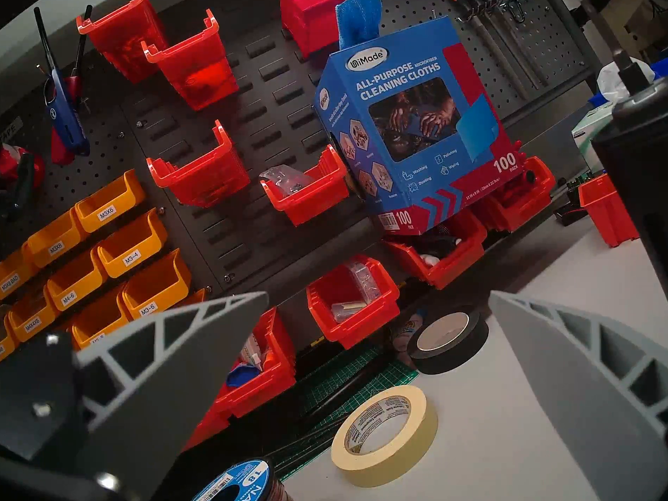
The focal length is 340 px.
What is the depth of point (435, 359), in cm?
40.4
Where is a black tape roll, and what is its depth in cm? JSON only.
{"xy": [438, 349], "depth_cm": 41.3}
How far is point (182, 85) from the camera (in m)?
0.452
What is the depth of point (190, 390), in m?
0.074
